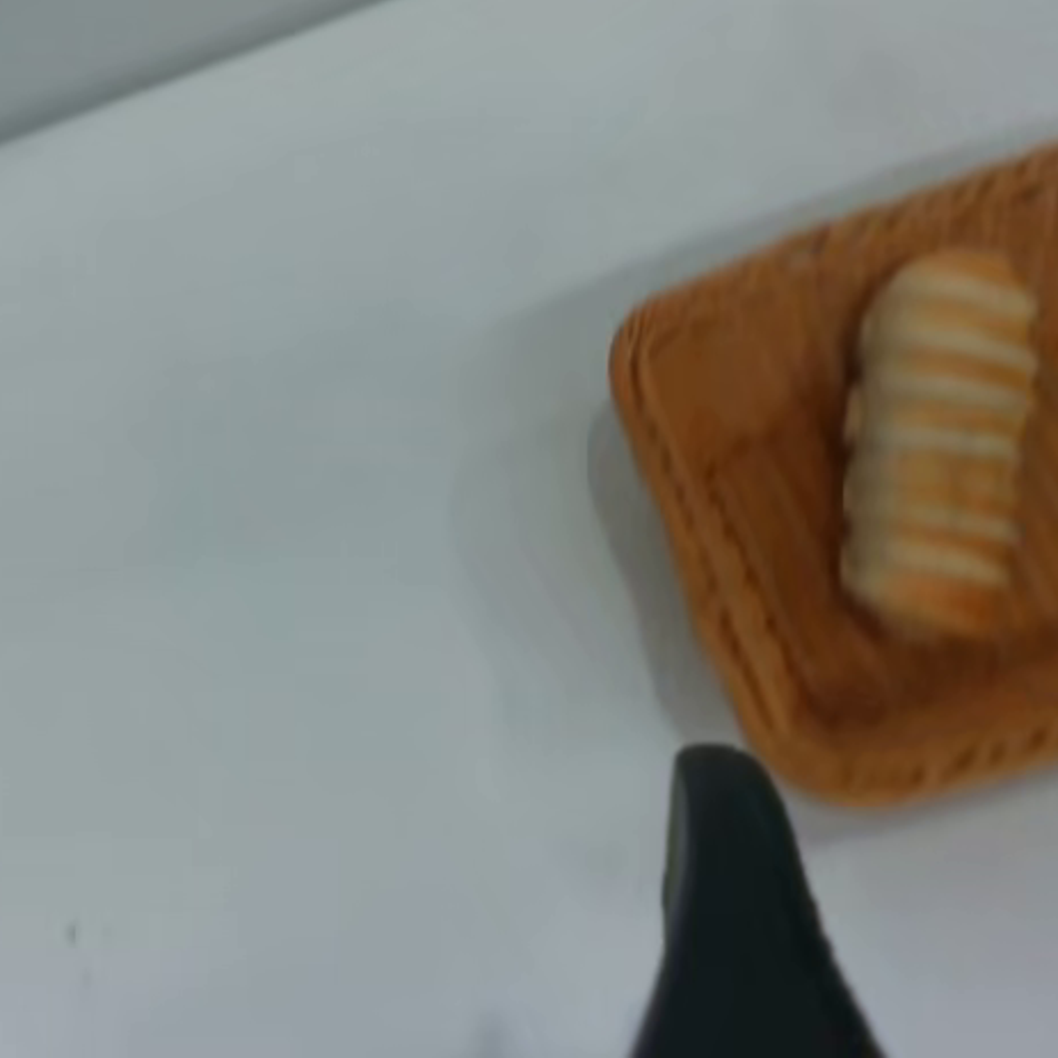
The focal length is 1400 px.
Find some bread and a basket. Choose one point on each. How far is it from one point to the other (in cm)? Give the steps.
Bread: pixel (940, 469), depth ≈ 50.7 cm
Basket: pixel (714, 579), depth ≈ 47.3 cm
Gap across the image ≈ 9.5 cm
Depth gap = 50.7 - 47.3 = 3.4 cm
Distance = √(gap across the image² + depth gap²) = √(9.5² + 3.4²) = 10.1 cm
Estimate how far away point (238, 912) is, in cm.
53.2
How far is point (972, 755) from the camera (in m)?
0.444
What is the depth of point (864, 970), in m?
0.508
